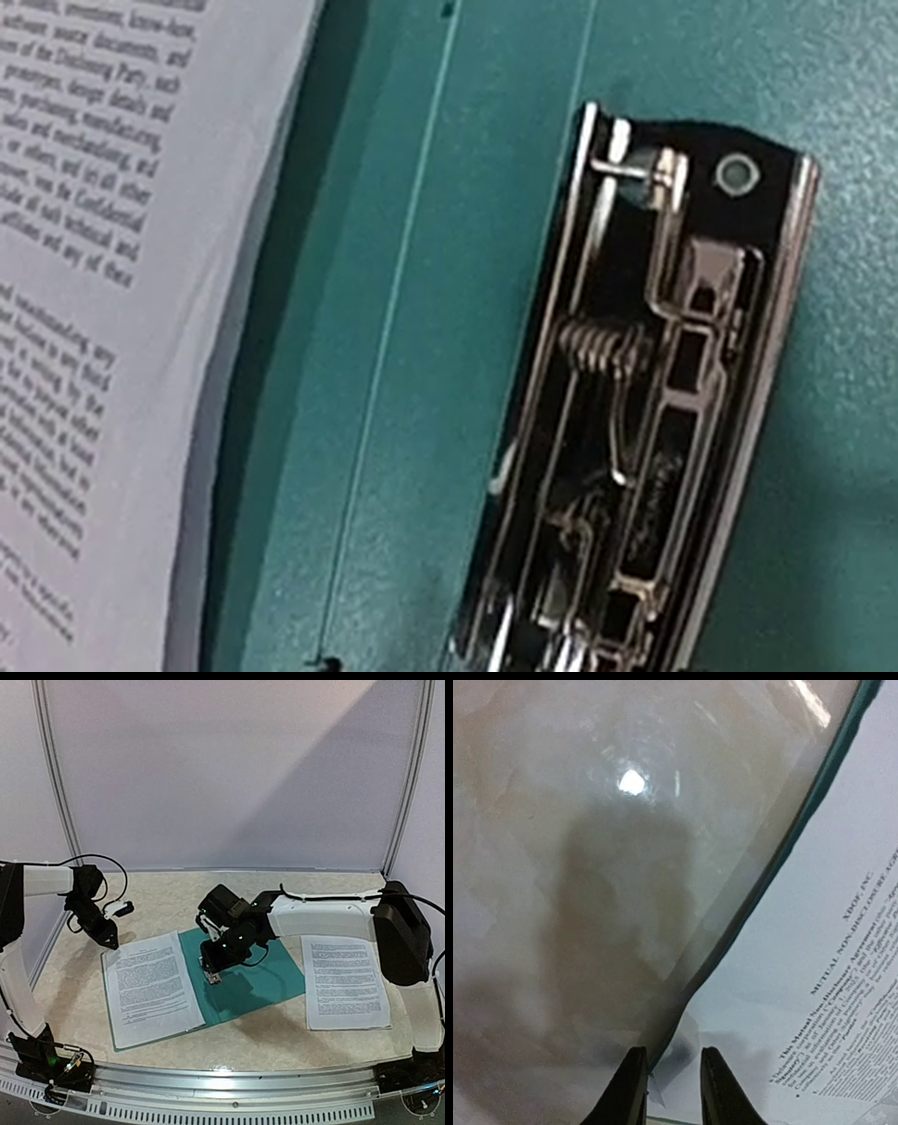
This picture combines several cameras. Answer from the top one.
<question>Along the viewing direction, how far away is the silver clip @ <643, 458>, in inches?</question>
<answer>About 4.9 in.</answer>
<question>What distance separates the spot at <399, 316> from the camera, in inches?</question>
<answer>5.5 in, roughly.</answer>
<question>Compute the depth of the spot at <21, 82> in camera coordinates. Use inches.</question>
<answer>The camera is 6.2 in from the spot at <21, 82>.</answer>
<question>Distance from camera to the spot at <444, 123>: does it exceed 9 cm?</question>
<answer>yes</answer>
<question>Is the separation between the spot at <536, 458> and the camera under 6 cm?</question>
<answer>no</answer>
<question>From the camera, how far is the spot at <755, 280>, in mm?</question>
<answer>Looks like 119 mm.</answer>
